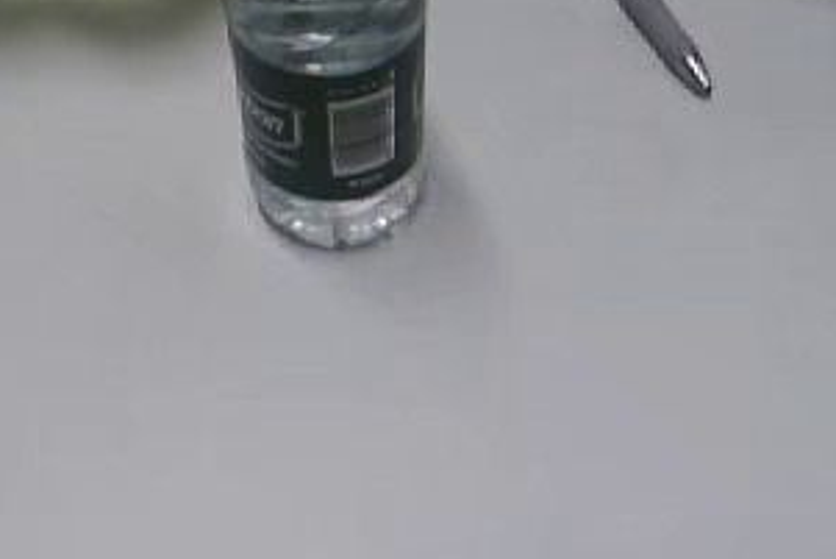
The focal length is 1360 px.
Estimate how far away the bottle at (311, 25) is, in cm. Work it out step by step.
Actual size ≈ 5.4 cm
Edge pixels: (229, 25), (423, 25)
Size in pixels = 423 - 229 = 194 px
Depth = focal length * actual size / size in pixels = 1360 * 5.4 / 194 = 37.9 cm
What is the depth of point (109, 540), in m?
0.386
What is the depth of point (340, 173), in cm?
41.1
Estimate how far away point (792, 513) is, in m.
0.389
